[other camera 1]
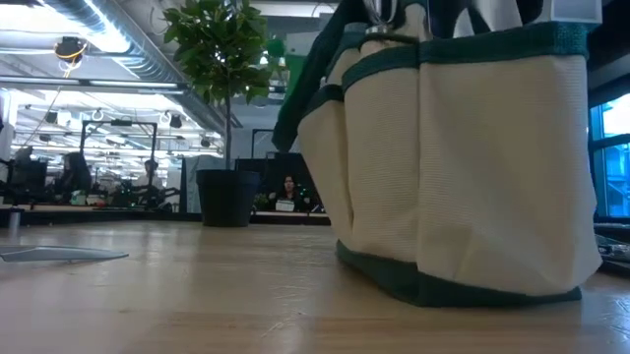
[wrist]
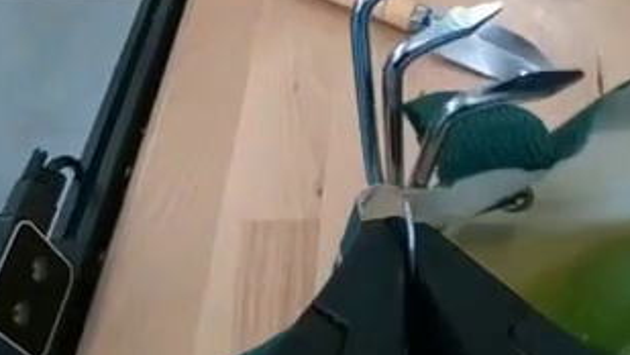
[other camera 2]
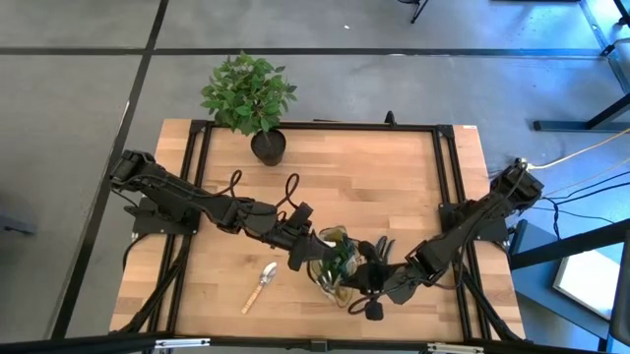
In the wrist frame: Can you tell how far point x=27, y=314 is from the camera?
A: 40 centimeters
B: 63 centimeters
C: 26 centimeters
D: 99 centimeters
C
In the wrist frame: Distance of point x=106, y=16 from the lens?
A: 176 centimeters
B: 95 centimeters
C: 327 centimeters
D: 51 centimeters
A
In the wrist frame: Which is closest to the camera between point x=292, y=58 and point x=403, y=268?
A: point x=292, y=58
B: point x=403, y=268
B
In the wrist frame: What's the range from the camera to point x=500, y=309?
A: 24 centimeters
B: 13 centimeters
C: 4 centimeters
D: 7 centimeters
D
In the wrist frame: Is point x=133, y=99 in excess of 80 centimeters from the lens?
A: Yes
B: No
B
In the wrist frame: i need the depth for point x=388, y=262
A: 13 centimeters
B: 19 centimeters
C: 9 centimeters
C
